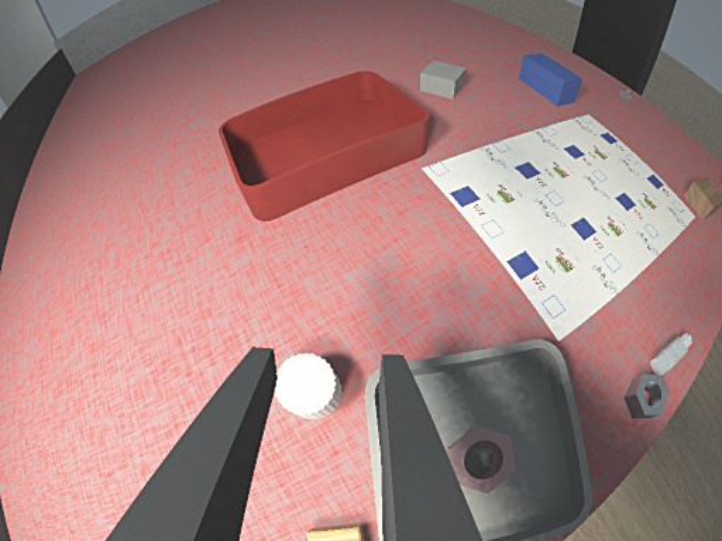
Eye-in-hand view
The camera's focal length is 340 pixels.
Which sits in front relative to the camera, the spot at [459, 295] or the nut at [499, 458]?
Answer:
The nut at [499, 458] is closer to the camera.
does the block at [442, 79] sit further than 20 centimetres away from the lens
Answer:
Yes.
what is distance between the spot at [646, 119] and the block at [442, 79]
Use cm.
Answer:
I get 36.5 centimetres.
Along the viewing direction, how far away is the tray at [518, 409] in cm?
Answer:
It's 20.4 centimetres away.
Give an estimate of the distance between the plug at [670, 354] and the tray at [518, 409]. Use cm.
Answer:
Best guess: 15.1 centimetres.
